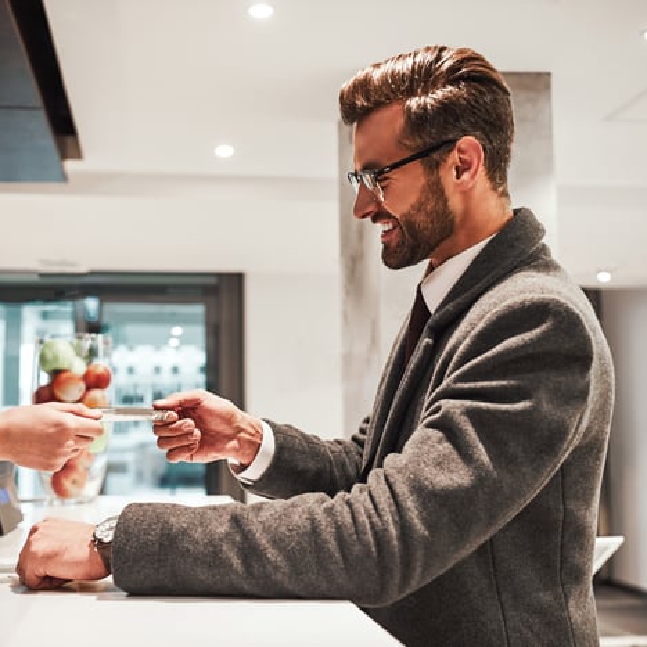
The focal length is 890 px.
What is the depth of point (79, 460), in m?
2.27
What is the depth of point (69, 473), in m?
2.28
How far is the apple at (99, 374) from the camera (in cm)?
225.4
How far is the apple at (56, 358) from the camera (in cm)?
218.2
